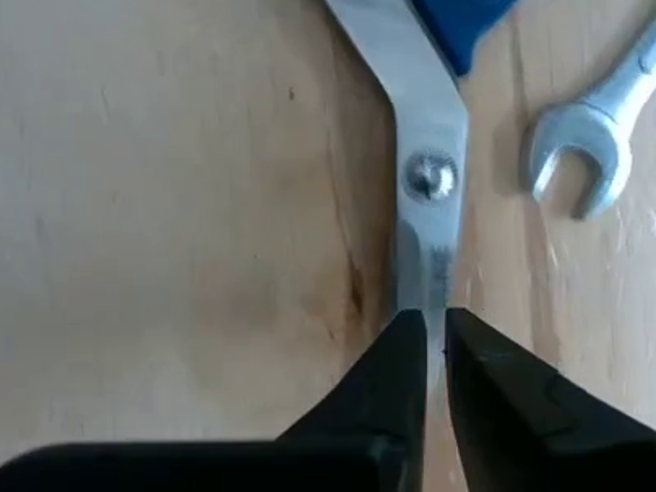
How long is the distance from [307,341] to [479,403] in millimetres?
59

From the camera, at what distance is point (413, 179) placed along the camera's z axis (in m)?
0.12

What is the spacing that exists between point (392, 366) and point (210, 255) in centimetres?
5.9

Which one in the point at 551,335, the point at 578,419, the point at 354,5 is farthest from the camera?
the point at 551,335

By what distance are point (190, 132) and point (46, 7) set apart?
35 mm

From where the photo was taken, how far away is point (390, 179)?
0.12 meters

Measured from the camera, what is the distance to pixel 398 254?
12.4 cm

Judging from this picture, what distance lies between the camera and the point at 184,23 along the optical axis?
113 millimetres

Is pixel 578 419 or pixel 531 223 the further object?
pixel 531 223

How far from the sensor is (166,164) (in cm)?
11.8

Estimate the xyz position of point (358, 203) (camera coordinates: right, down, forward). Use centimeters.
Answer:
(0.7, -1.0, 12.5)

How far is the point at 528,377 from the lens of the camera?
7.1cm

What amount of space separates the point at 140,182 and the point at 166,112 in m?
0.02

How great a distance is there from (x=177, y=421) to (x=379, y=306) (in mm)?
54

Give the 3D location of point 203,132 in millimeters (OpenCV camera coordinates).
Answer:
(-26, -25, 118)

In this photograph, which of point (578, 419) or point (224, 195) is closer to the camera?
point (578, 419)

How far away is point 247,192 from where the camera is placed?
12.1 cm

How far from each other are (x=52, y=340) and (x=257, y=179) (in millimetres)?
56

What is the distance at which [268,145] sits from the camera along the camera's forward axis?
120 mm

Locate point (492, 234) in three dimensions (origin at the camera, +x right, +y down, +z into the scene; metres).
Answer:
(0.042, -0.003, 0.131)

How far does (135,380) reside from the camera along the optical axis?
12.5 centimetres

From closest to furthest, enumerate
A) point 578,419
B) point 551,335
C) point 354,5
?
point 578,419 < point 354,5 < point 551,335

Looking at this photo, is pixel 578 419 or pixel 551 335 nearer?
pixel 578 419
